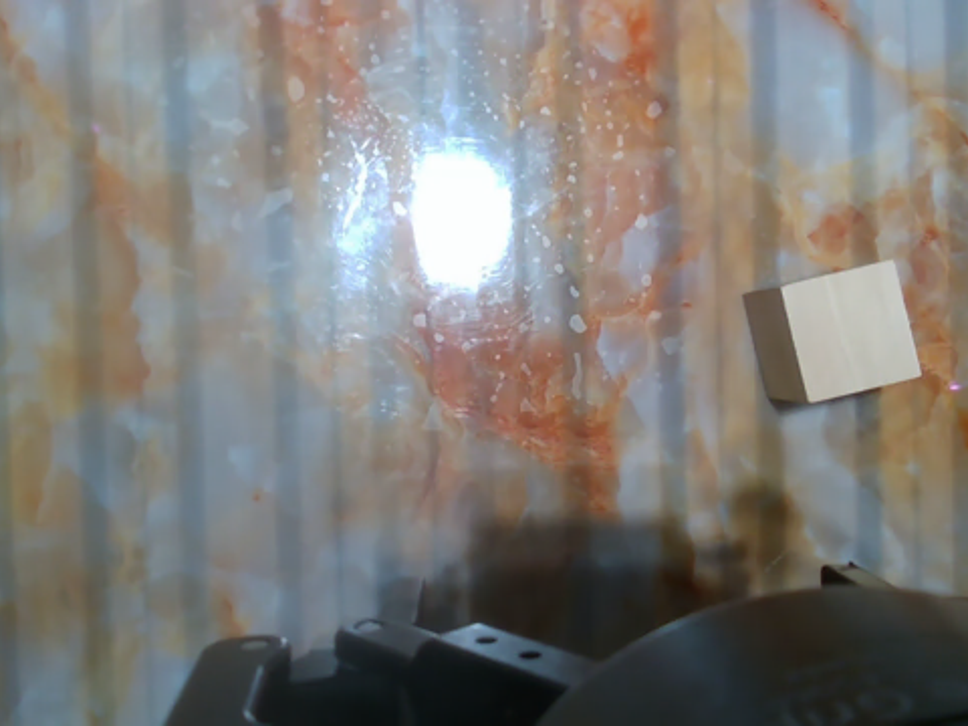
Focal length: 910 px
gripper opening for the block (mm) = 64
